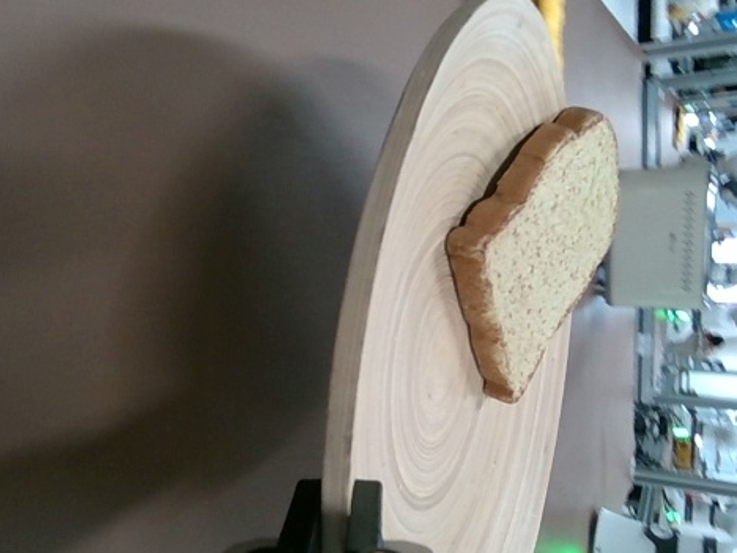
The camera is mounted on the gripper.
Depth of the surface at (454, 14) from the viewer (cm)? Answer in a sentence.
The range from the camera to the surface at (454, 14) is 20.5 cm.
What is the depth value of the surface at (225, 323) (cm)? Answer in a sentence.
Relative to the camera, the surface at (225, 323) sits at a depth of 25.6 cm.
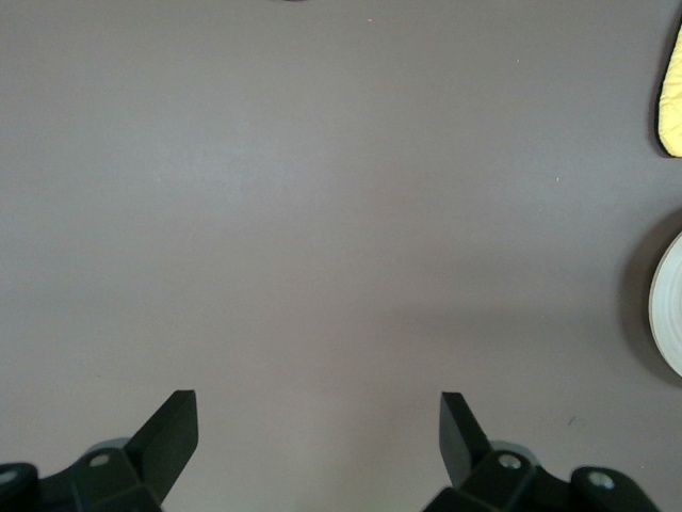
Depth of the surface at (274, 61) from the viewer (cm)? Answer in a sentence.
The range from the camera to the surface at (274, 61) is 60.1 cm.
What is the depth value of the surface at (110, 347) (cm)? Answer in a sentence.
Relative to the camera, the surface at (110, 347) sits at a depth of 66.6 cm.
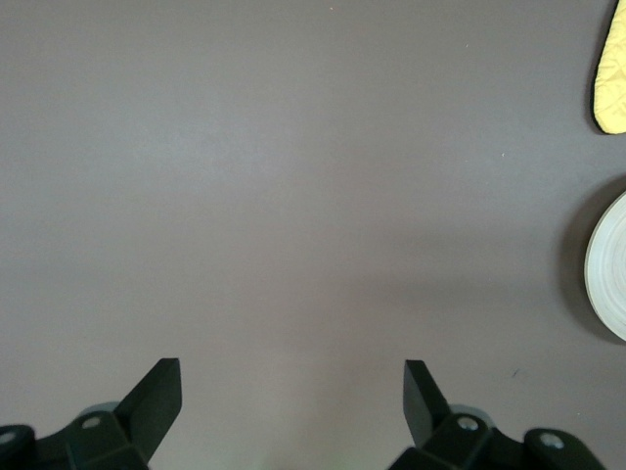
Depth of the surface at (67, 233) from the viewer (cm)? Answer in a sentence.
The range from the camera to the surface at (67, 233) is 64.7 cm.
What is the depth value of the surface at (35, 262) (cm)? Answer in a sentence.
Relative to the camera, the surface at (35, 262) sits at a depth of 65.5 cm.
